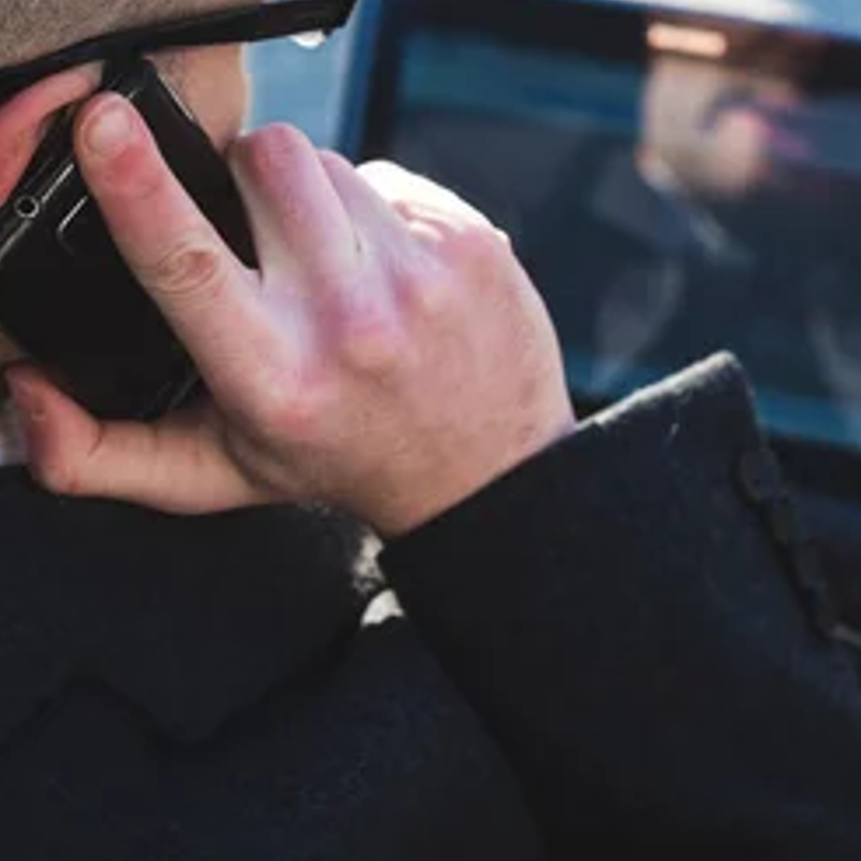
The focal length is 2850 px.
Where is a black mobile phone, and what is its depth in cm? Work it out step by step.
Pixel: (85, 267)
Opposite edges: (71, 393), (141, 61)
Size in pixels = sqrt((141 - 71)^2 + (393 - 61)^2) = 339 px
Physical size: about 8.7 cm
Depth = focal length * physical size / size in pixels = 2850 * 8.7 / 339 = 73.1 cm
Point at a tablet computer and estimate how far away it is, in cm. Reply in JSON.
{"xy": [726, 204], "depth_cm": 104.1}
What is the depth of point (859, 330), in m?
1.014
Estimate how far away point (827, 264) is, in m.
1.030
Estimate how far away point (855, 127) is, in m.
1.010
